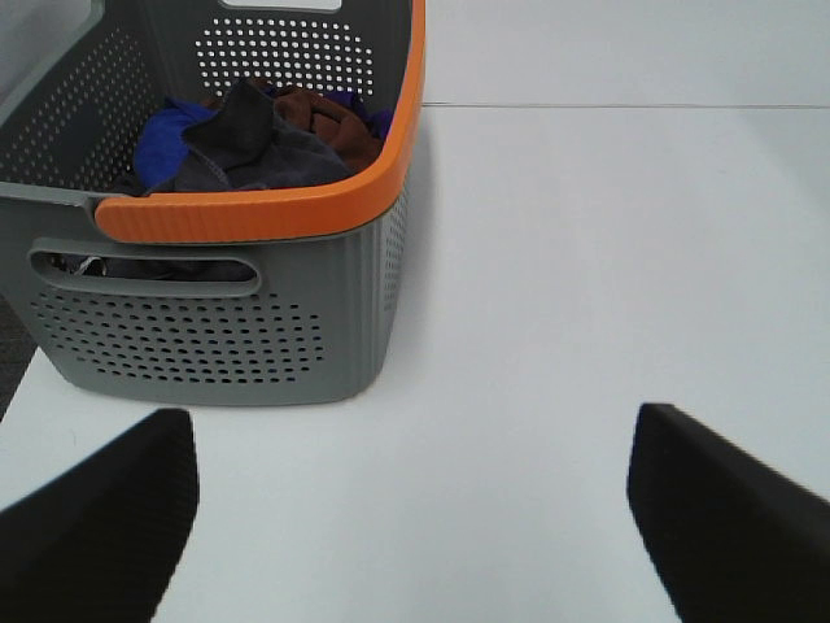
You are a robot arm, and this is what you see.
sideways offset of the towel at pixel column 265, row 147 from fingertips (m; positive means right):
-0.111
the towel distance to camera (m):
0.507
